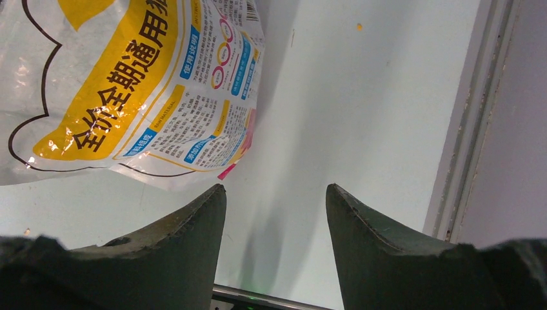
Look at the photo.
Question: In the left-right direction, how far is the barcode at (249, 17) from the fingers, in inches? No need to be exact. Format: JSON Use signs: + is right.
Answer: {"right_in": -1}

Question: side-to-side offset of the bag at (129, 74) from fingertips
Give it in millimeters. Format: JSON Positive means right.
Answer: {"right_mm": -85}

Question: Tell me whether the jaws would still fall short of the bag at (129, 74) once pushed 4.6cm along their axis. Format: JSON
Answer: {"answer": true}

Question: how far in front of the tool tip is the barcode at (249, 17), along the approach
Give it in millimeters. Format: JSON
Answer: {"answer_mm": 197}

